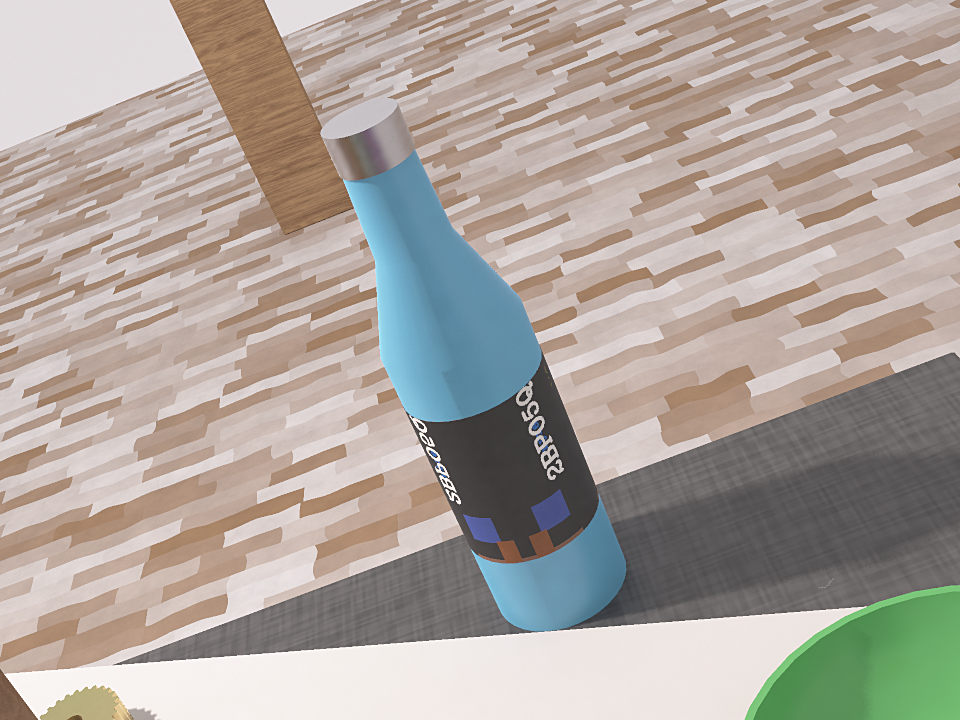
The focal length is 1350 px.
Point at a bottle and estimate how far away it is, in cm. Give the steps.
Position in the image: (476, 387)
Opposite edges: (399, 396), (534, 333)
Size in pixels = √((534 - 399)² + (396 - 333)²) = 149 px
Physical size ≈ 5.8 cm
Depth = focal length · physical size / size in pixels = 1350 · 5.8 / 149 = 52.6 cm
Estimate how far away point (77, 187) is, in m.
4.15
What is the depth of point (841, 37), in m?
3.02
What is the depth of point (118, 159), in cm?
424.0
